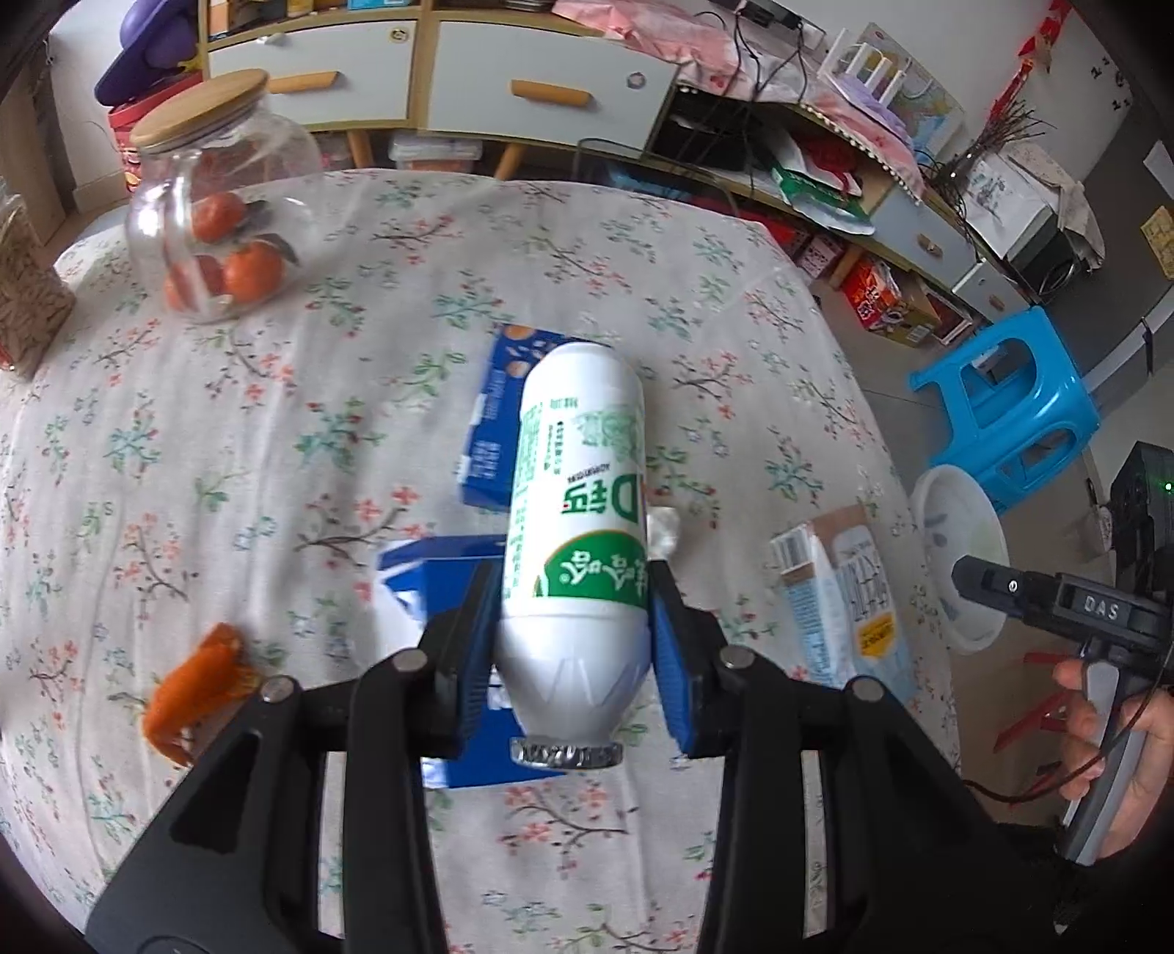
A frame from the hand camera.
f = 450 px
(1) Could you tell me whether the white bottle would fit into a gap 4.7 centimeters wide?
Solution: yep
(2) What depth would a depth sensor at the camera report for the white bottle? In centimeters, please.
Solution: approximately 8.8 centimeters
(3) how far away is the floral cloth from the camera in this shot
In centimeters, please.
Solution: approximately 16.0 centimeters
